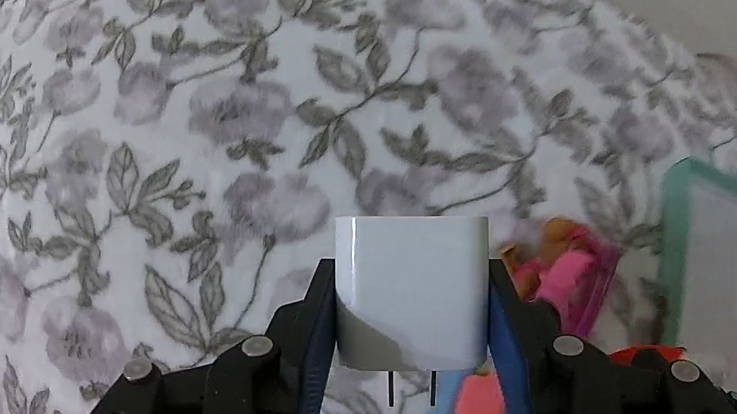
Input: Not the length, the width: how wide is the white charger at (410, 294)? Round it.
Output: Looks like 4 centimeters.
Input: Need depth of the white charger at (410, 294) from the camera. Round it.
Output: Maybe 10 centimeters.
